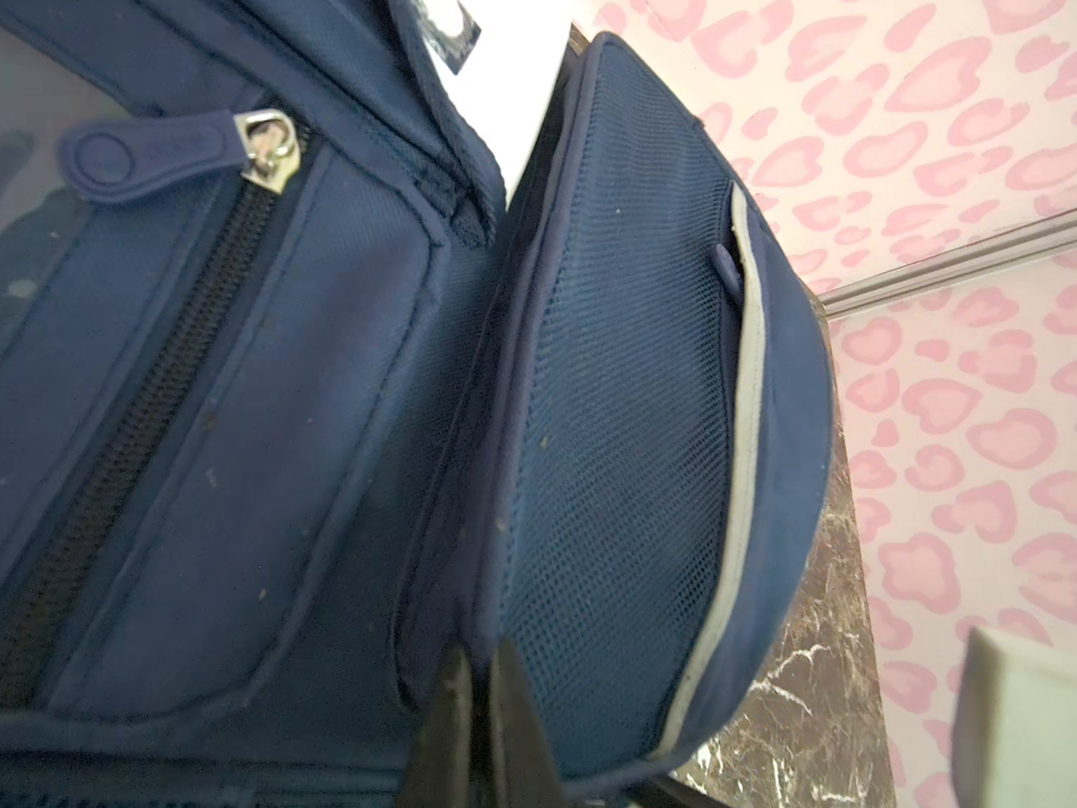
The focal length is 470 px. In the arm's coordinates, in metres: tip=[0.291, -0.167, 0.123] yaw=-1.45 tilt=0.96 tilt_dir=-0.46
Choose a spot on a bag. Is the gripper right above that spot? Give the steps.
Bag: pixel (258, 436)
Where the gripper would land: (423, 654)
Gap right in the picture ≈ -0.040 m
Gap up in the picture ≈ 0.042 m
Picture right, in the arm's axes = (cos(yaw), sin(yaw)) = (cos(-1.45), sin(-1.45)) = (0.121, -0.993)
Picture up, in the arm's axes = (-sin(yaw), cos(yaw)) = (0.993, 0.121)
Move = gap right · picture right + gap up · picture up = -0.040 · (0.121, -0.993) + 0.042 · (0.993, 0.121) = (0.037, 0.045) m
Goal = tip + move = (0.291, -0.167) + (0.037, 0.045) = (0.328, -0.122) m
Distance to move = √(0.037² + 0.045²) = 0.058 m
Lined up (within 0.02 m)? 0.058 ≥ 0.02, so no
